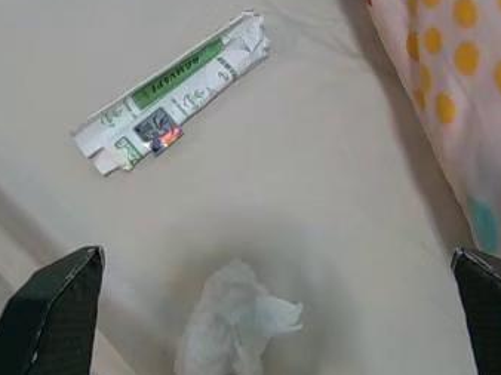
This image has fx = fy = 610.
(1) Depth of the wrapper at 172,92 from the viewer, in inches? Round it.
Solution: 16 in
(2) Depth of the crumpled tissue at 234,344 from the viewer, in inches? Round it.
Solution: 13 in
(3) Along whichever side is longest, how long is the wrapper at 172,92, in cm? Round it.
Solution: 14 cm
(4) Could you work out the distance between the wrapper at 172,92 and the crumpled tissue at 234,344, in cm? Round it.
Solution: 17 cm
